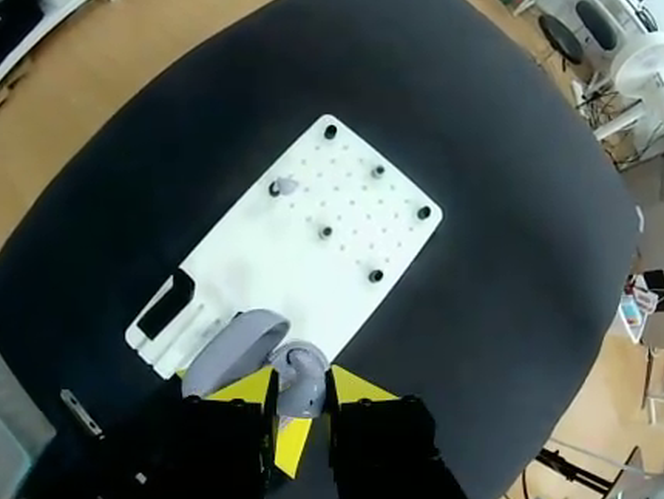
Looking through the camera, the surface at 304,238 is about 29.3 cm away.
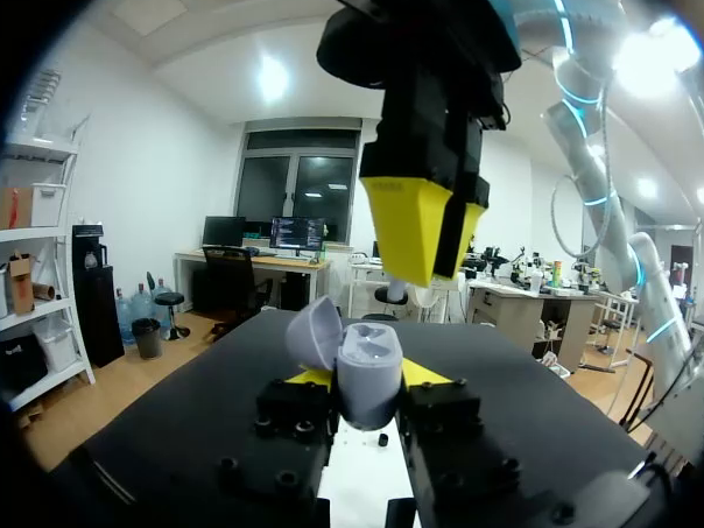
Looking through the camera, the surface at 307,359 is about 9.3 cm away.
